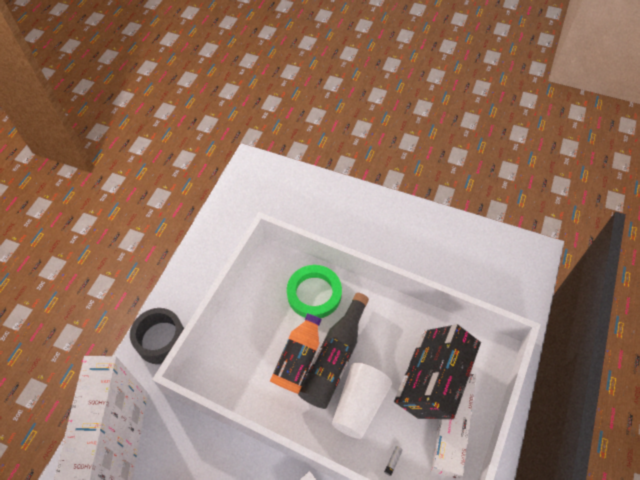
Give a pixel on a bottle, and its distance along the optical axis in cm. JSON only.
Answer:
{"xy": [333, 356], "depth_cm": 108.5}

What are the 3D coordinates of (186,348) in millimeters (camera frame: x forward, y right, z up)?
(1116, -253, -206)

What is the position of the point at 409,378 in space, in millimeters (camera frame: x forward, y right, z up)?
(1067, 162, -251)

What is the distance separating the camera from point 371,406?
103.0cm

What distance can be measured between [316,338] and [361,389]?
12.0 centimetres

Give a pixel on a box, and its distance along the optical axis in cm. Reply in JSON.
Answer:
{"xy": [438, 373], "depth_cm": 100.2}

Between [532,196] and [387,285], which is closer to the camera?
[387,285]

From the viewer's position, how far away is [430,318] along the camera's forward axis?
1186mm

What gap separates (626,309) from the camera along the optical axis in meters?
2.170

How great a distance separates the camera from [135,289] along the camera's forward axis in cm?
223.6

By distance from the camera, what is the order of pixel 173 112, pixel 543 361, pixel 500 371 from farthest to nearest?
pixel 173 112
pixel 543 361
pixel 500 371

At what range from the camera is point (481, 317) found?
45.38 inches

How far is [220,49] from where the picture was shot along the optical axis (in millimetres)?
2928

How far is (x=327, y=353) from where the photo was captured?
1.089 metres

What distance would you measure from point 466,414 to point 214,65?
7.528 feet

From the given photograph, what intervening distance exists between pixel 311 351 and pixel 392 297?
240 mm

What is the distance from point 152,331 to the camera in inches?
46.54

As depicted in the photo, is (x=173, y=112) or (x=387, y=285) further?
(x=173, y=112)

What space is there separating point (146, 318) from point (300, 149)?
155.7 centimetres
